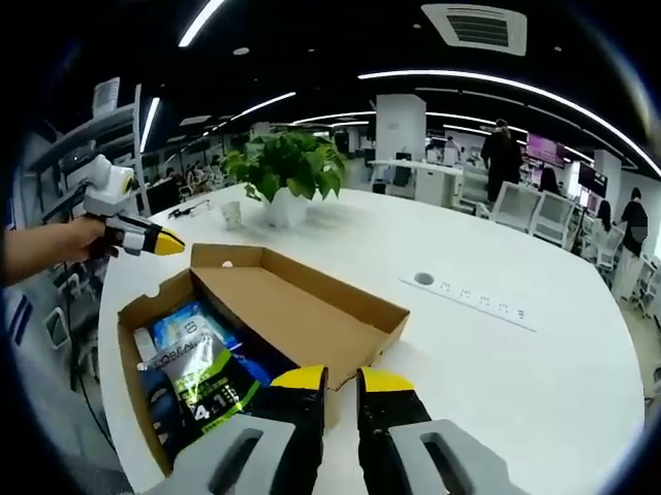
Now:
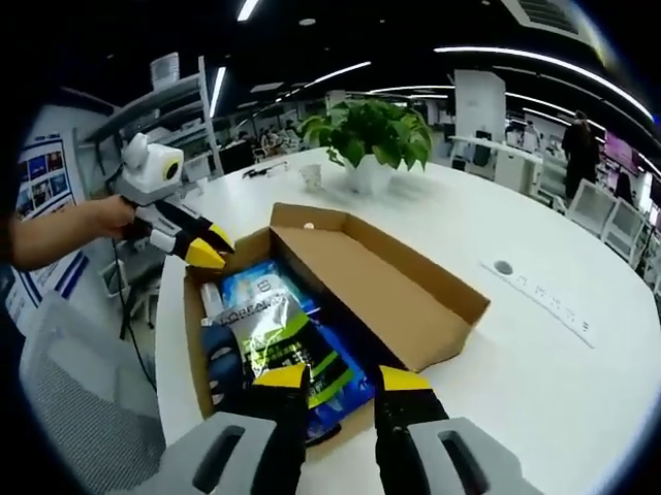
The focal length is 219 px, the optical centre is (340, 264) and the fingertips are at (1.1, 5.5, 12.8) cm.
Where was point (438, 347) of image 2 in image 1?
[356, 362]
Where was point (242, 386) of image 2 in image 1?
[182, 423]
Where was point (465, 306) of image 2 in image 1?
[384, 320]
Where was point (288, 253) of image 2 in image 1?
[209, 293]
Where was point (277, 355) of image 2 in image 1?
[207, 391]
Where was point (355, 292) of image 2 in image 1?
[271, 324]
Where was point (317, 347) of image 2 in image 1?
[242, 379]
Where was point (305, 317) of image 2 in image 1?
[228, 353]
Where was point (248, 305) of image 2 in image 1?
[177, 347]
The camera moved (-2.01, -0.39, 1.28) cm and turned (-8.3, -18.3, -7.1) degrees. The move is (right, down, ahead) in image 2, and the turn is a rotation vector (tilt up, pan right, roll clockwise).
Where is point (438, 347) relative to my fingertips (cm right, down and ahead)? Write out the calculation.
In image 1: (356, 362)
Lens distortion: too large to triangulate
Estimated depth ~ 17.0 cm
Right of the camera ~ 8.7 cm
Down from the camera ~ 7.3 cm
Offset = (right, down, depth) - fingertips = (8.7, 7.3, 17.0) - (1.1, 5.5, 12.8) = (7.6, 1.8, 4.2) cm
Is that point where the fingertips would close? no
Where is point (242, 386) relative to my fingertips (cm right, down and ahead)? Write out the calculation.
In image 1: (182, 423)
Lens distortion: too large to triangulate
Estimated depth ~ 14.8 cm
Right of the camera ~ -8.1 cm
Down from the camera ~ 10.1 cm
Offset = (right, down, depth) - fingertips = (-8.1, 10.1, 14.8) - (1.1, 5.5, 12.8) = (-9.2, 4.6, 2.0) cm
Is that point where the fingertips would close? no
